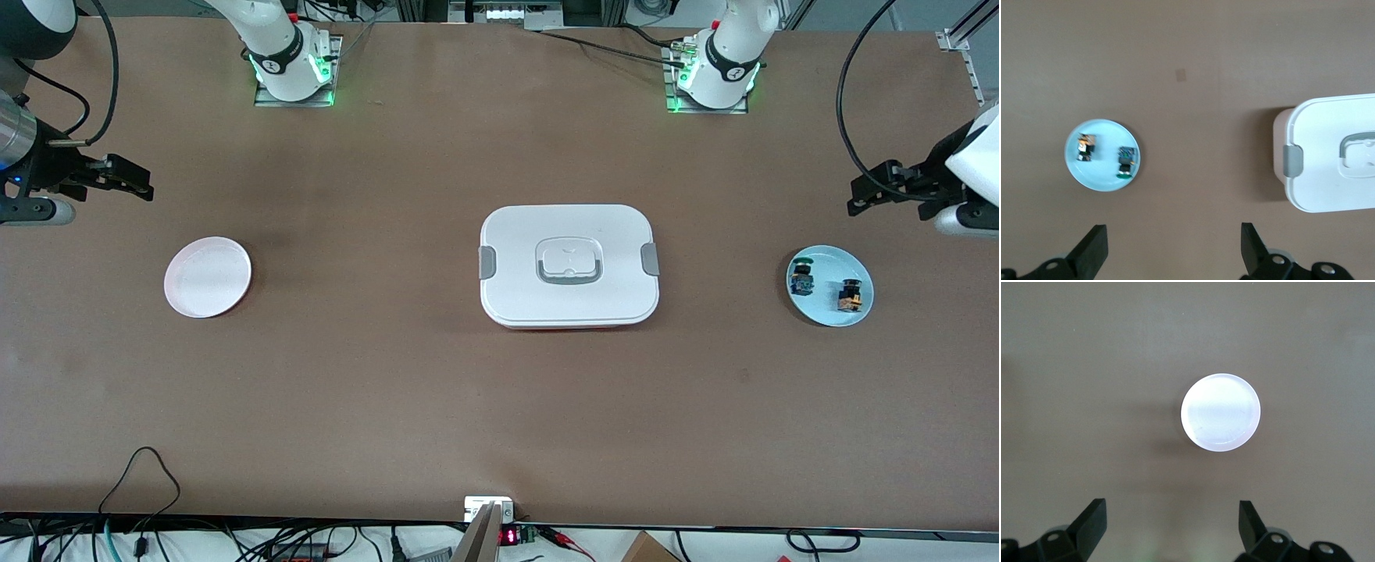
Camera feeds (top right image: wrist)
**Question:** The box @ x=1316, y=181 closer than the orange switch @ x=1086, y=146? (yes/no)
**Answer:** yes

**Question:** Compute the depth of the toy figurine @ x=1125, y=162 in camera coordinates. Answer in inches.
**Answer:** Measured from the camera, the toy figurine @ x=1125, y=162 is 22.1 inches away.

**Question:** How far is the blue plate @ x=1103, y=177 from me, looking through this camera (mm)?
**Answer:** The camera is separated from the blue plate @ x=1103, y=177 by 591 millimetres.

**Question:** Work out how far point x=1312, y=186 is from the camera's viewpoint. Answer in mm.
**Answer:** The range from the camera to point x=1312, y=186 is 455 millimetres.

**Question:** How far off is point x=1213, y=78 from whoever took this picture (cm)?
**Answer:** The range from the camera to point x=1213, y=78 is 56.4 centimetres.

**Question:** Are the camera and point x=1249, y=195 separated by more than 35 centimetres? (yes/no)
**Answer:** yes

